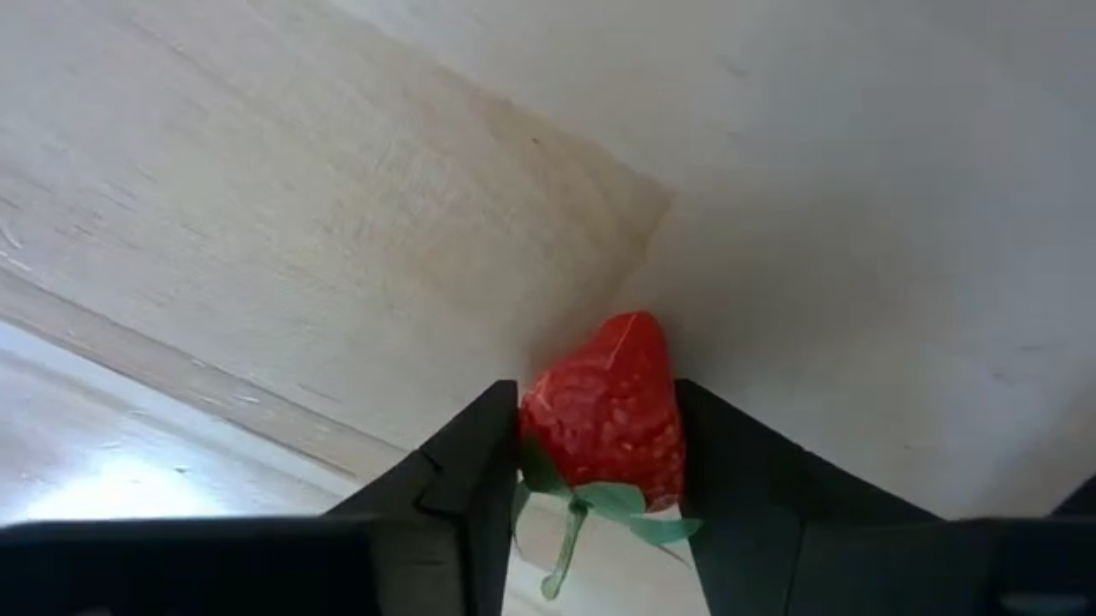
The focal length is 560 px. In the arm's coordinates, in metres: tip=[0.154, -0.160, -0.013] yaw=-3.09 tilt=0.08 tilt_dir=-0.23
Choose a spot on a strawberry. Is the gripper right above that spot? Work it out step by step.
Strawberry: at (600, 402)
Spot straight below the gripper: (603, 410)
Gap right in the image ~ -0.001 m
Gap up in the image ~ 0.012 m
Image right, in the arm's axes = (cos(yaw), sin(yaw)) = (cos(-3.09), sin(-3.09)) = (-0.999, -0.052)
Image up, in the arm's axes = (-sin(yaw), cos(yaw)) = (0.052, -0.999)
Move = gap right * image right + gap up * image up = -0.001 * (-0.999, -0.052) + 0.012 * (0.052, -0.999) = (0.002, -0.012) m
Target = tip + move = (0.154, -0.160) + (0.002, -0.012) = (0.156, -0.172) m
Length of the move = sqrt(0.002**2 + (-0.012)**2) = 0.012 m
Lined up (within 0.02 m)? 0.012 < 0.02, so yes
